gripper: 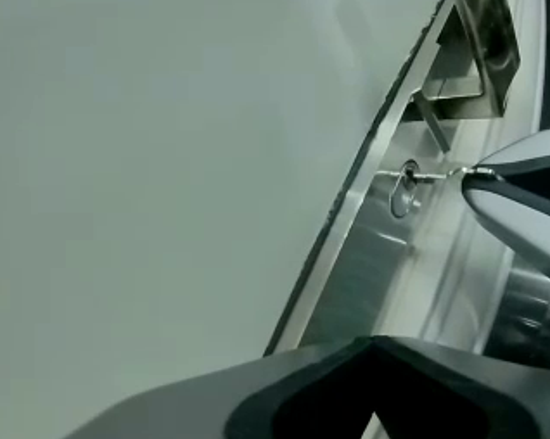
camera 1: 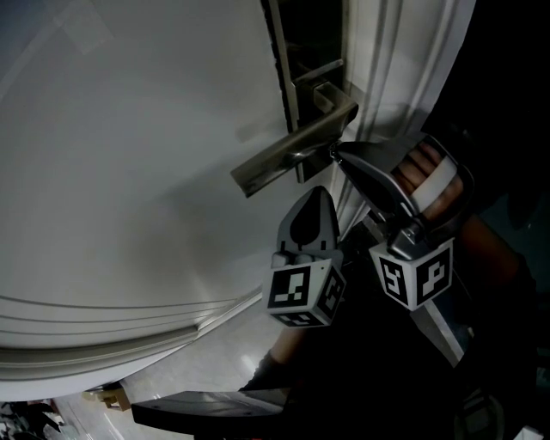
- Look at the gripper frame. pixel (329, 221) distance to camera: 5.2in
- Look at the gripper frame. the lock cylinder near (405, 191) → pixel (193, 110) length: 4.7in
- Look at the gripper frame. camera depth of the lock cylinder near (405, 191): 5.6in
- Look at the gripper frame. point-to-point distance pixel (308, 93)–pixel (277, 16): 1.5in
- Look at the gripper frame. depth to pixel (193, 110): 3.7in
